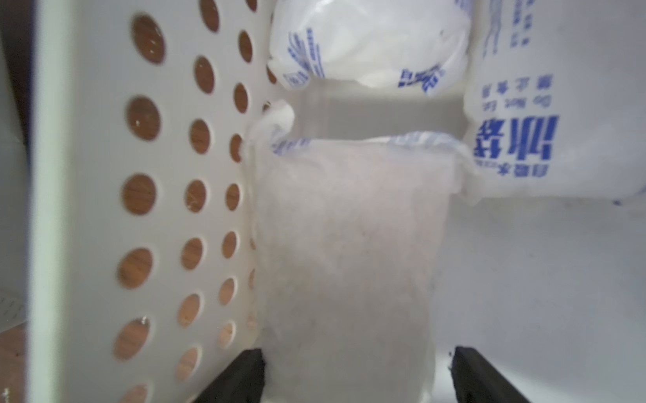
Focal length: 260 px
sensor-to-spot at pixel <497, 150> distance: 7.9 cm
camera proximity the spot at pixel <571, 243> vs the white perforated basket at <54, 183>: the white perforated basket at <54, 183>
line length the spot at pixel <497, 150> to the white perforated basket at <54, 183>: 10.6 cm
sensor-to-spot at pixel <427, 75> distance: 9.5 cm
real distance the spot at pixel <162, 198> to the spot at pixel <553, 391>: 15.7 cm
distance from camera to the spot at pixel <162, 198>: 6.9 cm
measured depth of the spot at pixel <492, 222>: 10.4 cm
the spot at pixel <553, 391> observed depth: 9.7 cm
